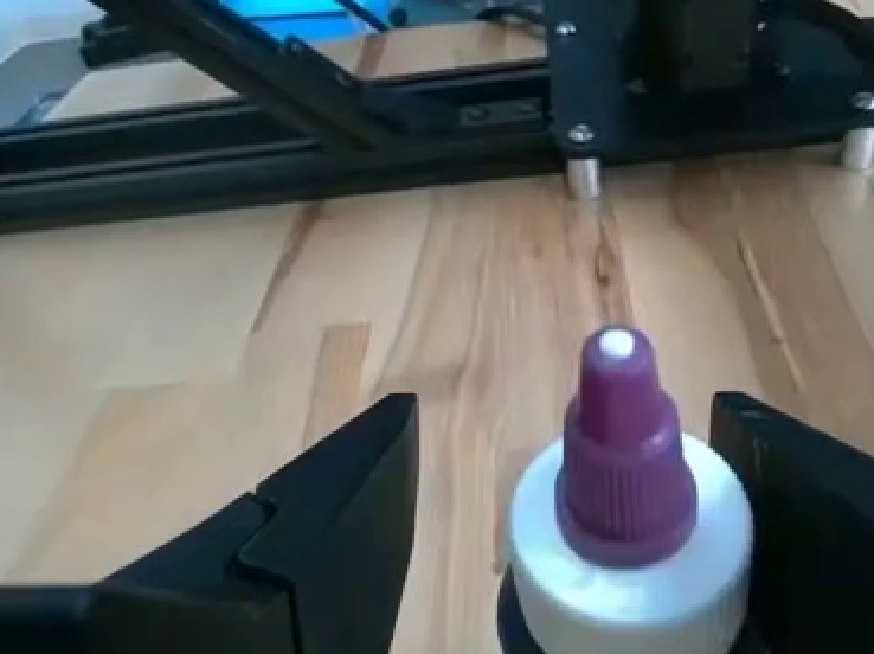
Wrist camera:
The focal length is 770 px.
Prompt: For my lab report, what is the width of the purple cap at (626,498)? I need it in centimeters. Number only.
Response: 1.2

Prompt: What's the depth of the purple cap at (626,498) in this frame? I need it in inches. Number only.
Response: 3.2

